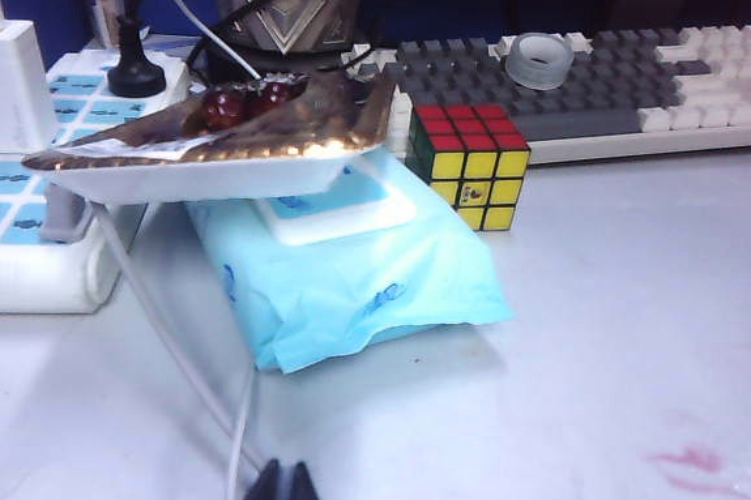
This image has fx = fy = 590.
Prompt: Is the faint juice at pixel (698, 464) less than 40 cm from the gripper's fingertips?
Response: Yep.

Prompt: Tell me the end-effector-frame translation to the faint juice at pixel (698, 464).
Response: Right: 14.8 cm; down: 11.6 cm; forward: 9.8 cm.

